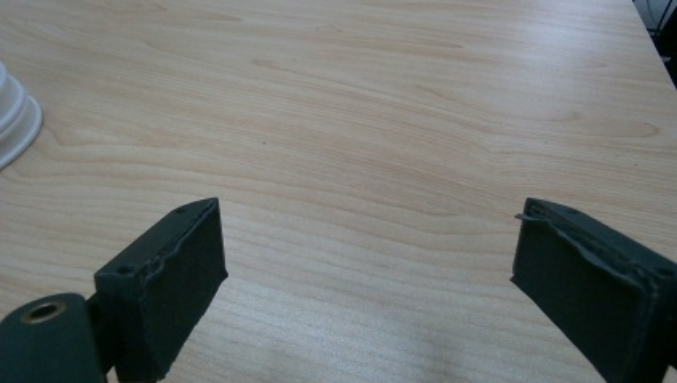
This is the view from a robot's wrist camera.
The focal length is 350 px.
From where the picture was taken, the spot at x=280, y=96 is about 22.1 cm away.
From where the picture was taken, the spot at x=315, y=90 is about 22.5 cm away.
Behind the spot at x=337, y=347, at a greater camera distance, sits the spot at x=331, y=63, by 11.2 cm.
